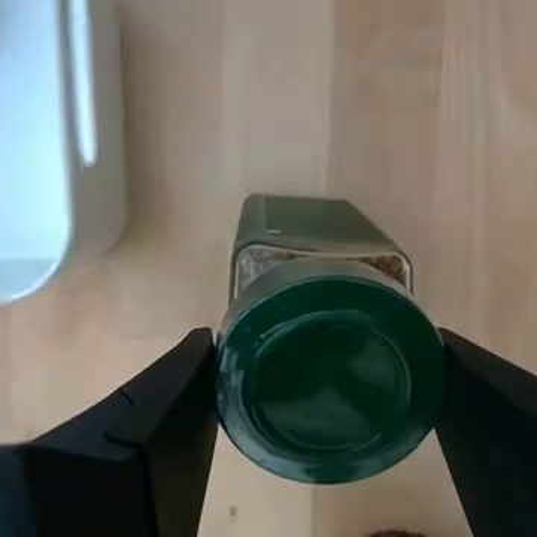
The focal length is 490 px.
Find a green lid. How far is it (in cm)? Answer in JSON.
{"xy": [331, 373], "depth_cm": 8.7}
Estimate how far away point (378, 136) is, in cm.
21.1
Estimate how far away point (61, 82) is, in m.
0.128
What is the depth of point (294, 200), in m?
0.194
